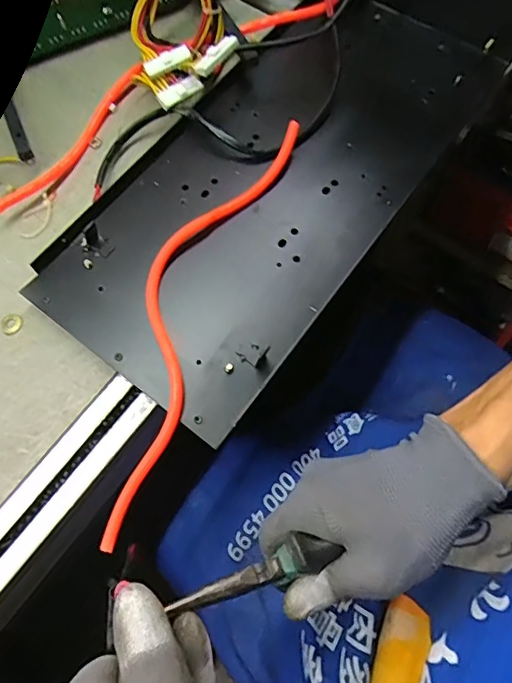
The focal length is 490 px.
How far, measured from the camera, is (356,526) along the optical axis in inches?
10.64

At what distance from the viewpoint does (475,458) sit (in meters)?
0.268

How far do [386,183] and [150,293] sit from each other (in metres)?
0.218

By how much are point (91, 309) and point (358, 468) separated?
223 mm

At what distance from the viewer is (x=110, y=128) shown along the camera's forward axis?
1.455 ft

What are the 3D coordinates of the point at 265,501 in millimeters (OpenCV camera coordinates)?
(8, 147, 456)

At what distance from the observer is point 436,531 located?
0.264 m

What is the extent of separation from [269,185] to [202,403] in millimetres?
190

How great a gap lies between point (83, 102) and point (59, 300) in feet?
0.730

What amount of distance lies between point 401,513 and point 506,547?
15.3cm

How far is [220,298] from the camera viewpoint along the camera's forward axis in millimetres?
376

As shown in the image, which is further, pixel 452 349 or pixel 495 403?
pixel 452 349

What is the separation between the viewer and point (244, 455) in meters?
0.481

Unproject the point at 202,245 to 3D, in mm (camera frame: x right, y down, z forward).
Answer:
(-44, -78, 388)

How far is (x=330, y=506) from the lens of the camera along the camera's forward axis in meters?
0.276

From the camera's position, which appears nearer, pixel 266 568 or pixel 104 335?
pixel 266 568

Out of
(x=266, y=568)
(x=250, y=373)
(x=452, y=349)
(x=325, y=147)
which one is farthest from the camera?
(x=452, y=349)

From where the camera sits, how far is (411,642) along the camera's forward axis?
1.188 feet

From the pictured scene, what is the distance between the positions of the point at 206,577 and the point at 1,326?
0.285 m

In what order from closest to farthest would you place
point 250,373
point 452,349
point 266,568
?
point 266,568, point 250,373, point 452,349

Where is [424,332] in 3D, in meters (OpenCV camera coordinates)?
(0.184, -0.011, 0.550)

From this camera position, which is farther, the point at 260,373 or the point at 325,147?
the point at 325,147

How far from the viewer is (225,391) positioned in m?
0.348
